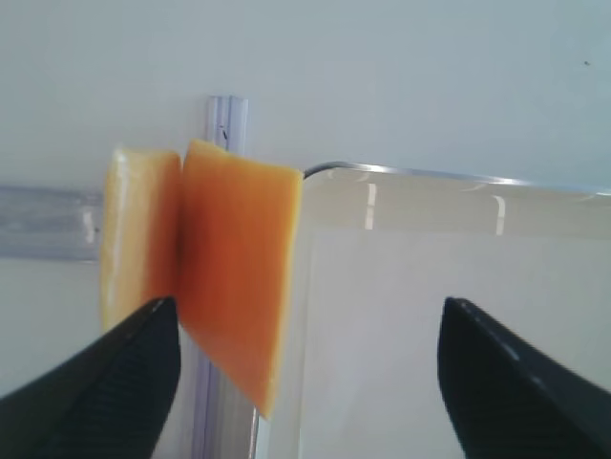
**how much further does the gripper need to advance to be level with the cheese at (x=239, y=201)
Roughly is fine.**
Still 5 centimetres.

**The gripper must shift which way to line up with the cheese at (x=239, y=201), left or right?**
Easy: left.

